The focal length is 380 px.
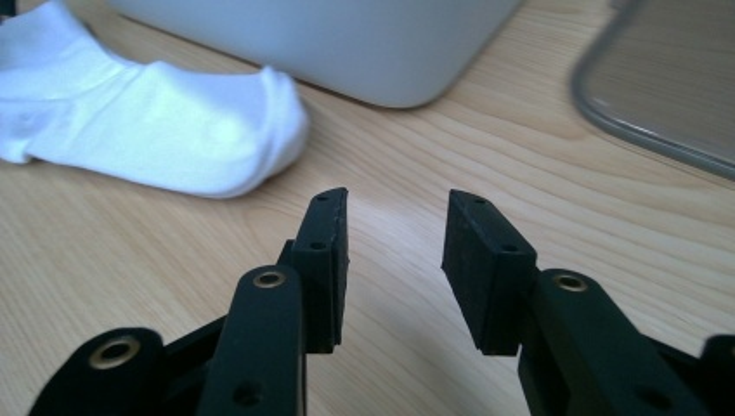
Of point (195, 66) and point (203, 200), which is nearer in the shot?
point (203, 200)

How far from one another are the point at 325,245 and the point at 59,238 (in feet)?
0.541

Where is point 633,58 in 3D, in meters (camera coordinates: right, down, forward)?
(0.141, -0.079, 0.198)

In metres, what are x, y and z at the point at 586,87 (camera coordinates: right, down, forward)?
(0.111, -0.061, 0.189)

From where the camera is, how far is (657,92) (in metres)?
0.181

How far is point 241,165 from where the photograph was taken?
16.6 cm

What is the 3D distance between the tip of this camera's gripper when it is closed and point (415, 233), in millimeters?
46

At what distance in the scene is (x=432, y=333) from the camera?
133mm

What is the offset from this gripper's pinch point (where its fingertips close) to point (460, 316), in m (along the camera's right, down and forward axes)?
(0.025, 0.032, 0.023)

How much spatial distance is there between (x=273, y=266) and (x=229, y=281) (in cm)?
8.9

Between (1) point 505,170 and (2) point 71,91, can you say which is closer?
(1) point 505,170

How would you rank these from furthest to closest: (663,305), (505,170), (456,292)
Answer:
(505,170)
(663,305)
(456,292)

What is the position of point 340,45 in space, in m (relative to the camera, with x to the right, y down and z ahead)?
(-0.012, -0.075, 0.175)

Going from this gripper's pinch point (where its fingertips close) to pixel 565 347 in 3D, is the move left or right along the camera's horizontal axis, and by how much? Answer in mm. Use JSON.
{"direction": "right", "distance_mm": 22}

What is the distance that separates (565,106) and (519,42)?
0.194 ft

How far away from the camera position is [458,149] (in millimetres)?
179

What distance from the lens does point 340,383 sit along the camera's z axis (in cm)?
12.6

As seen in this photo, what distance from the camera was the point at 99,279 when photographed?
15.8 centimetres

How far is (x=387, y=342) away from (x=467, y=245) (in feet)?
0.202

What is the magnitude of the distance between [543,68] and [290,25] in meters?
0.137

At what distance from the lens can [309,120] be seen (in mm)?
203

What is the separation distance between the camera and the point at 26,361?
0.462 ft

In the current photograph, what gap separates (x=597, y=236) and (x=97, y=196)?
0.227 m

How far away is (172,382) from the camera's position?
59 millimetres

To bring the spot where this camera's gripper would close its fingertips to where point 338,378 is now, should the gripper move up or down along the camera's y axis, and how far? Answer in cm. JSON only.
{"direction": "down", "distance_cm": 5.1}

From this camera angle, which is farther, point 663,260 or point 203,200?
point 203,200

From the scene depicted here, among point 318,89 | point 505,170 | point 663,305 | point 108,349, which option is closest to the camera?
point 108,349
